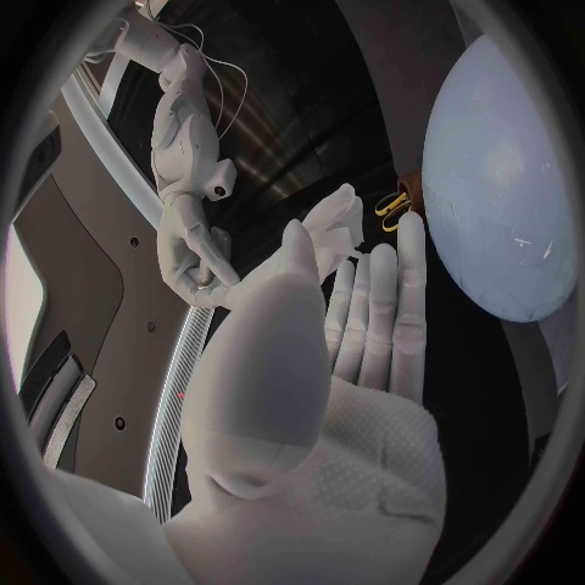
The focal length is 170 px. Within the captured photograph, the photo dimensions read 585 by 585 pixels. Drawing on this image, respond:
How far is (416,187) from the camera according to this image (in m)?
0.28

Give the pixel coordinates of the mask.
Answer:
[336, 223]
